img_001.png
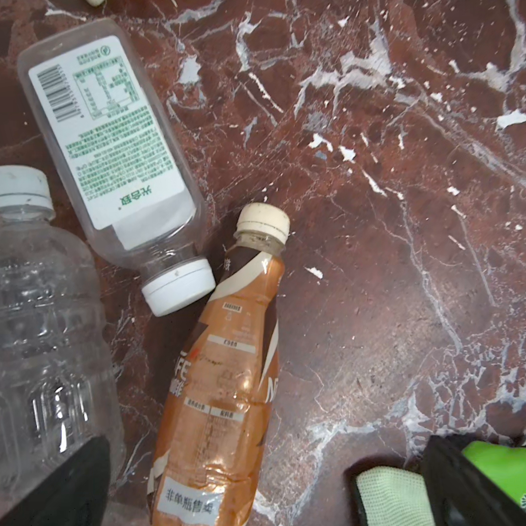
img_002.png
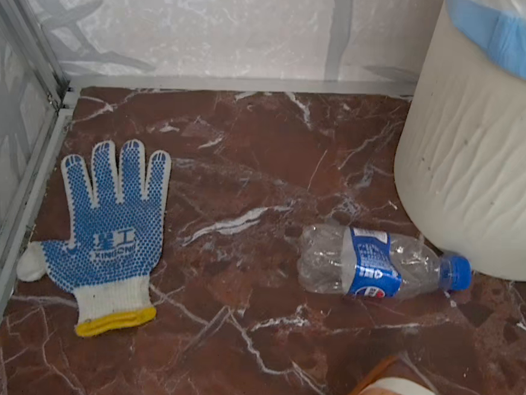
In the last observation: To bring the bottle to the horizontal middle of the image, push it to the left.
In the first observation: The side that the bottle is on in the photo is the left.
